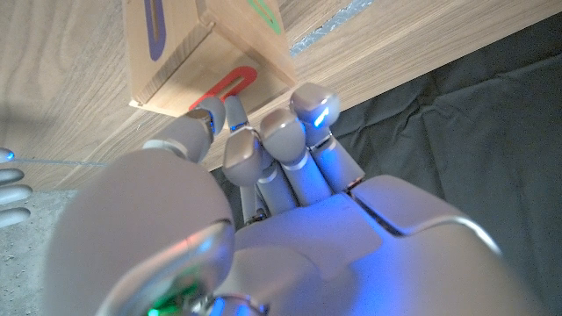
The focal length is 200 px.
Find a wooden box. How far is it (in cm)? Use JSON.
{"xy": [207, 47], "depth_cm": 10.7}
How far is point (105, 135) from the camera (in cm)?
28.7
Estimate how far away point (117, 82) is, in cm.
20.7
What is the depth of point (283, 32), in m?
0.162
